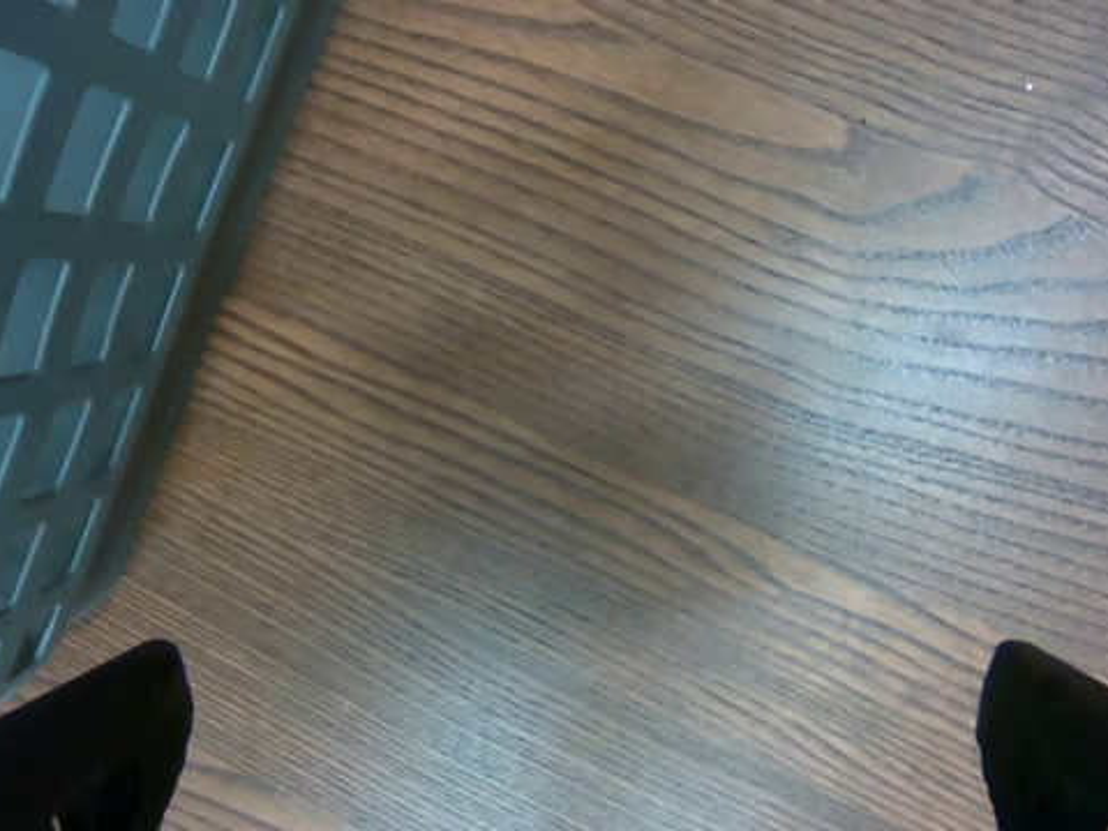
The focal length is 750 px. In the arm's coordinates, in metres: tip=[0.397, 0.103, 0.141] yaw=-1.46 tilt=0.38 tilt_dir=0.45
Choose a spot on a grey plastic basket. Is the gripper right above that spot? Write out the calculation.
Grey plastic basket: at (58, 128)
Where the gripper would land: (632, 479)
Error right in the image ≈ -0.102 m
Error up in the image ≈ 0.083 m
Image right, in the arm's axes = (cos(yaw), sin(yaw)) = (cos(-1.46), sin(-1.46)) = (0.111, -0.994)
Image up, in the arm's axes = (-sin(yaw), cos(yaw)) = (0.994, 0.111)
Move = error right × image right + error up × image up = -0.102 × (0.111, -0.994) + 0.083 × (0.994, 0.111) = (0.071, 0.111) m
Goal = tip + move = (0.397, 0.103) + (0.071, 0.111) = (0.468, 0.214) m
Distance to move = √(0.071² + 0.111²) = 0.132 m
Lined up (within 0.02 m)? 0.132 ≥ 0.02, so no
